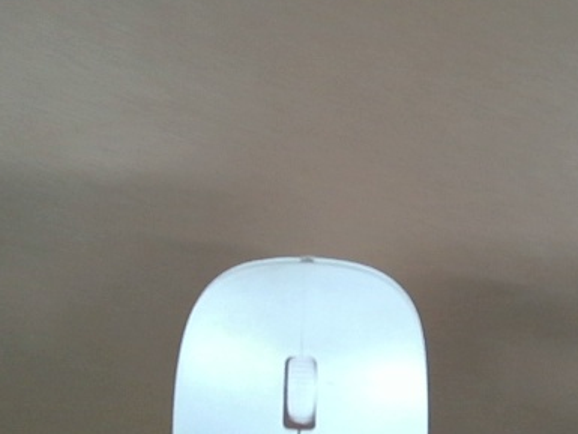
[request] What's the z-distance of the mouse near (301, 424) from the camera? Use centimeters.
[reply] 11.7 centimeters
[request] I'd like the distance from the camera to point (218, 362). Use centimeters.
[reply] 12.1 centimeters
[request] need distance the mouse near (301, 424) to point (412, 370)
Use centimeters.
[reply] 2.6 centimeters
